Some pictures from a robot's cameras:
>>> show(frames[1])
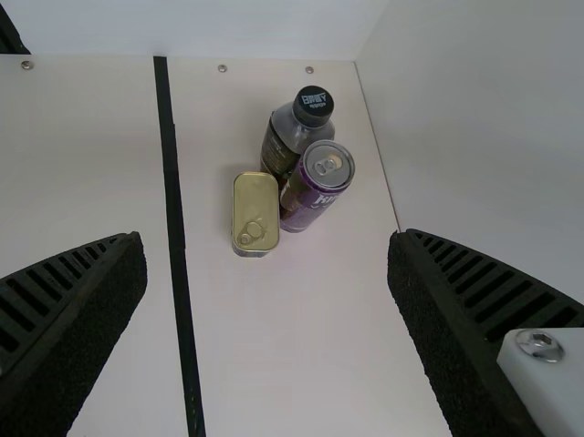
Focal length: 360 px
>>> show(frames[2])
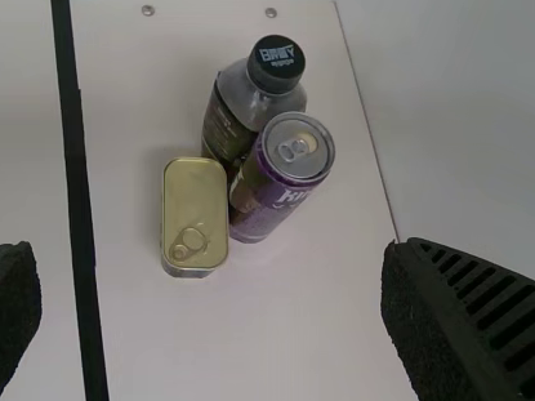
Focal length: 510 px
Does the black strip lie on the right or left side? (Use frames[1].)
Left
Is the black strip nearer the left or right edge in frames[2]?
Left
